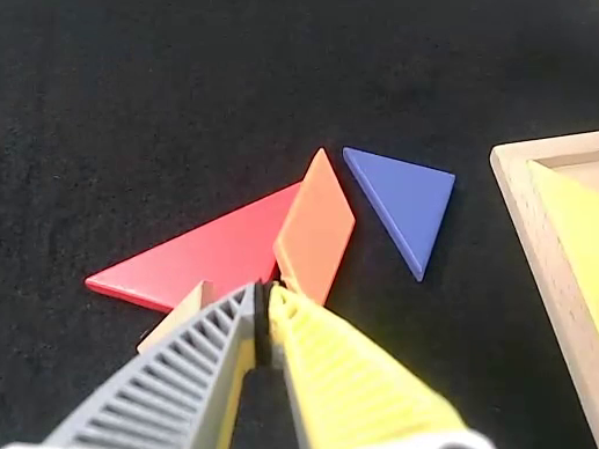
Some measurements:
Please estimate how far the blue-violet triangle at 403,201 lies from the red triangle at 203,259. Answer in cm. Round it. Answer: 8 cm
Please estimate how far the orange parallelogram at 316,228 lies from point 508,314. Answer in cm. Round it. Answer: 7 cm
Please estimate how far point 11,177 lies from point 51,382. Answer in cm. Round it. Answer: 10 cm
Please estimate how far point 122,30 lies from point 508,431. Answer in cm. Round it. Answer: 26 cm
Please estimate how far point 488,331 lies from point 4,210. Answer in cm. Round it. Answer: 20 cm
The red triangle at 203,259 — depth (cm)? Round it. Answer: 20 cm
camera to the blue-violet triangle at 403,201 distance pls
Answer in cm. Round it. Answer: 21 cm
